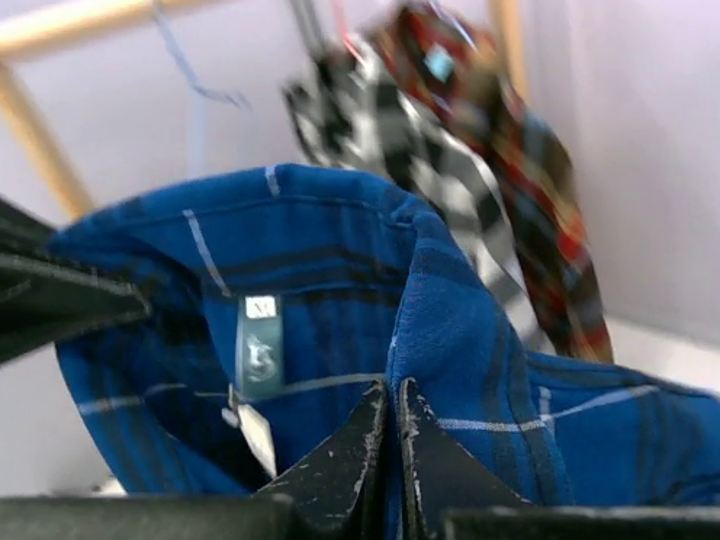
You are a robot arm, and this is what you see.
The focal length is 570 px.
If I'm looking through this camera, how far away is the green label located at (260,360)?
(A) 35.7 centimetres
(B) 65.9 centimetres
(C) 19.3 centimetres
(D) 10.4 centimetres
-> C
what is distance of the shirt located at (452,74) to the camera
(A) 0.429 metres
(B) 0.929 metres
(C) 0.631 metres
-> C
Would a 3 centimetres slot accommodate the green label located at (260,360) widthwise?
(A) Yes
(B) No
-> A
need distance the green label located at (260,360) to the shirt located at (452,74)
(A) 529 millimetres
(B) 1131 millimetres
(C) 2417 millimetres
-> A
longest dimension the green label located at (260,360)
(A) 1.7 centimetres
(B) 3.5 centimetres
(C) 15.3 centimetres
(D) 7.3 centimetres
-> B
